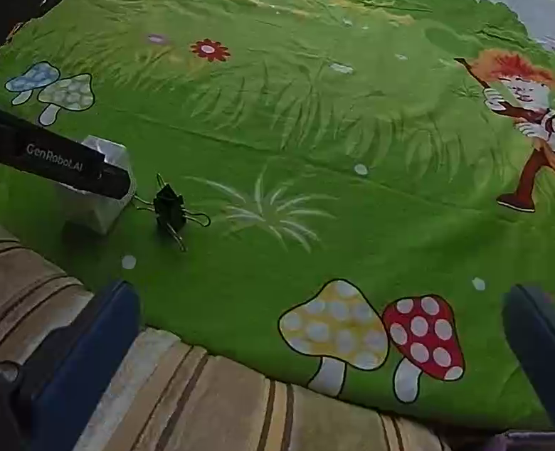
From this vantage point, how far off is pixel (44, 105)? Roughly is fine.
13 in
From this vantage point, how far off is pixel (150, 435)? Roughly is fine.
6 in
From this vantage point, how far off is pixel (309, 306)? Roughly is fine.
10 in
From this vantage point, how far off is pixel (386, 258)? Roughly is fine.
11 in
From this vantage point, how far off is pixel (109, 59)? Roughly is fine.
14 in
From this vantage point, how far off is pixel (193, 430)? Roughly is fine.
6 in
